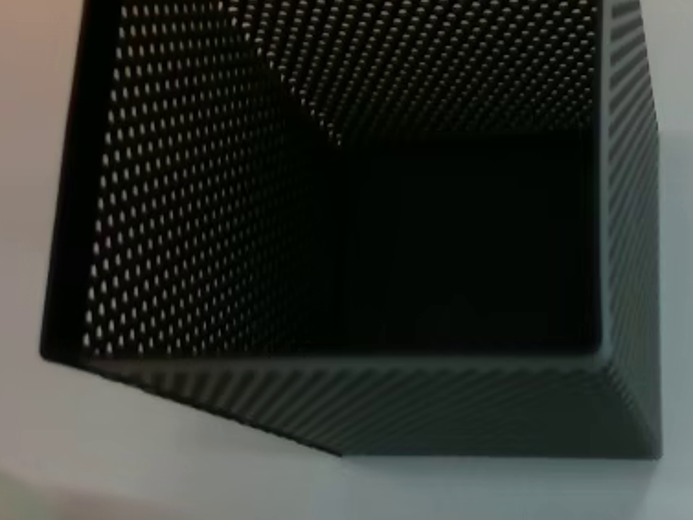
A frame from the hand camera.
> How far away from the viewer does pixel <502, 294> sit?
around 0.244 meters
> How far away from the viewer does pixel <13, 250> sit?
around 0.294 meters
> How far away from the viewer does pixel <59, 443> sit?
around 0.272 meters
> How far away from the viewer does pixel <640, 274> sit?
around 0.182 meters
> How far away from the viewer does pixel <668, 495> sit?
around 0.222 meters
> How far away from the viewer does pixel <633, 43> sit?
around 0.175 meters
